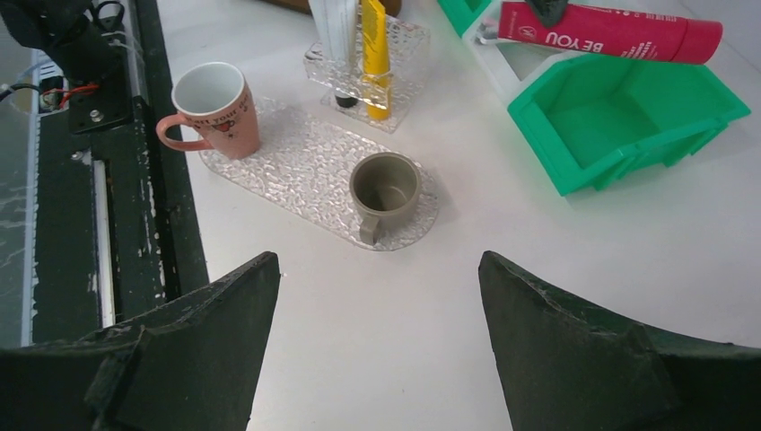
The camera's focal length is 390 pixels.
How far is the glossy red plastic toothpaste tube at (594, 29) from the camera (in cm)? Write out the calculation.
True size ≈ 14.9 cm
Opposite edges: (499, 19), (718, 44)
Size in the image = √((718 − 499)² + (44 − 19)²) = 220 px
Depth = focal length × true size ÷ size in the image = 390 × 14.9 ÷ 220 = 26.4 cm
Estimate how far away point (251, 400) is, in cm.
11.6
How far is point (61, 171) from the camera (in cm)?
42.9
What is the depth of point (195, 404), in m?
0.080
